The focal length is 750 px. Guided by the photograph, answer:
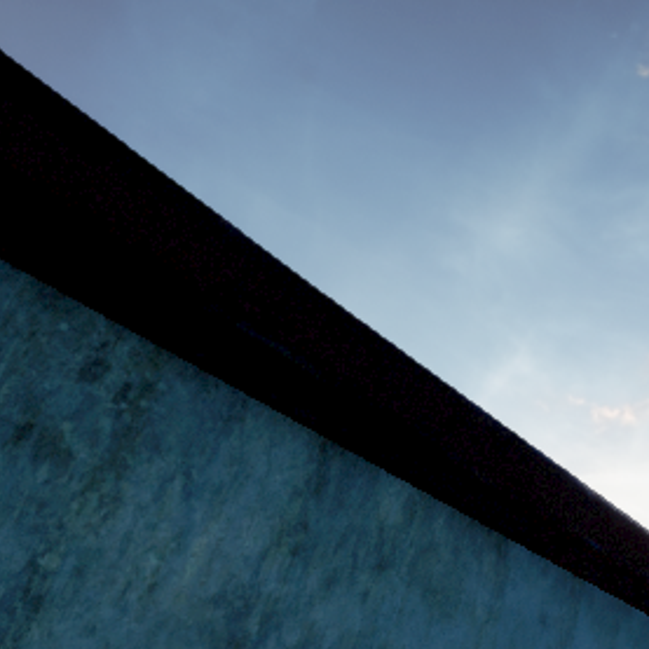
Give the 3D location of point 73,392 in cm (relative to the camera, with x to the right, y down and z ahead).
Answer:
(-43, 13, 144)

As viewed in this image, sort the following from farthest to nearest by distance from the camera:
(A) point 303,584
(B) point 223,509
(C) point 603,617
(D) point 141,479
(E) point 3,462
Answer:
1. (C) point 603,617
2. (A) point 303,584
3. (B) point 223,509
4. (D) point 141,479
5. (E) point 3,462

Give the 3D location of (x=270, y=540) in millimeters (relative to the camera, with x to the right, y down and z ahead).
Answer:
(-103, 483, 1672)

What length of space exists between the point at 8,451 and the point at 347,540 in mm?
790

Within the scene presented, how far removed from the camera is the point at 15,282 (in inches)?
55.1

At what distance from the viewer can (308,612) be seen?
67.7 inches

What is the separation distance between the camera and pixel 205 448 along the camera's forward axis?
5.23 feet

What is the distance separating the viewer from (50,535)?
4.59 ft

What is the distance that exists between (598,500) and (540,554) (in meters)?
0.30

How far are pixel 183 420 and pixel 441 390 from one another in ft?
2.24

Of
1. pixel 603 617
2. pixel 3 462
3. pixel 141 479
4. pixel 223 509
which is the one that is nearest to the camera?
pixel 3 462

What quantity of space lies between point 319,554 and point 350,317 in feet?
1.82

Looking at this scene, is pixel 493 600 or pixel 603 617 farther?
pixel 603 617

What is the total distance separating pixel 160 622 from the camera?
151 cm

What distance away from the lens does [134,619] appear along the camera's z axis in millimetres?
1475

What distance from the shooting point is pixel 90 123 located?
1.41m

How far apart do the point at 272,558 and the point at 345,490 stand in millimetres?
244

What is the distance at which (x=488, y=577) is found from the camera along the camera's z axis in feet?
6.97

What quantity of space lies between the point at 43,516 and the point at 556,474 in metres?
1.47

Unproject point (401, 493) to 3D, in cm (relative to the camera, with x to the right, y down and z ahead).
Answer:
(21, 45, 193)

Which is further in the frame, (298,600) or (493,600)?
(493,600)

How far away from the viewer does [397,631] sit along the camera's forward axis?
1885 mm
